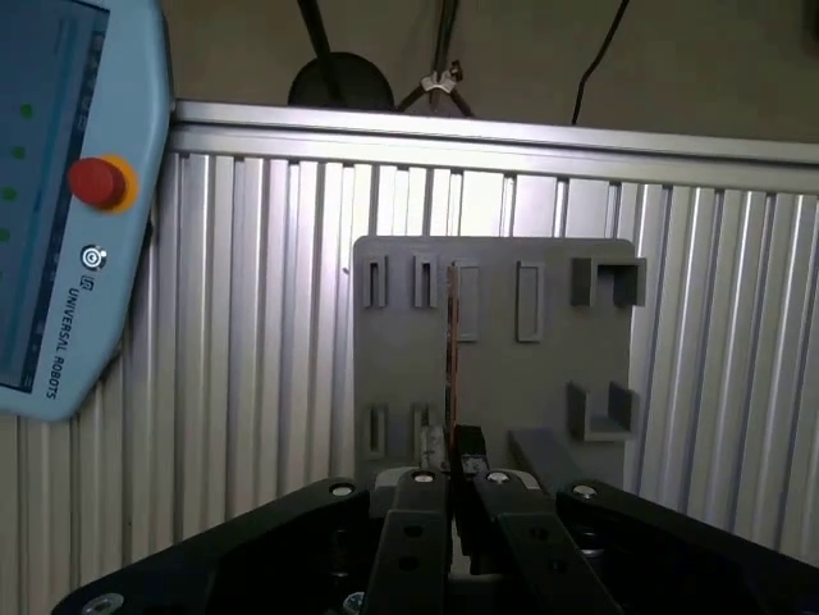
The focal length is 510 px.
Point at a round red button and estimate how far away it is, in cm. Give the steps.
Position in the image: (95, 180)
Edges: (86, 202), (106, 162)
Apparent size = sqrt((106 - 86)**2 + (202 - 162)**2) = 45 px
True size ~ 2.7 cm
Depth = focal length * true size / apparent size = 510 * 2.7 / 45 = 30.6 cm
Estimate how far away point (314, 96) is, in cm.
104.7
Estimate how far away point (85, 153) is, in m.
0.321
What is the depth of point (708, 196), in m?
0.374
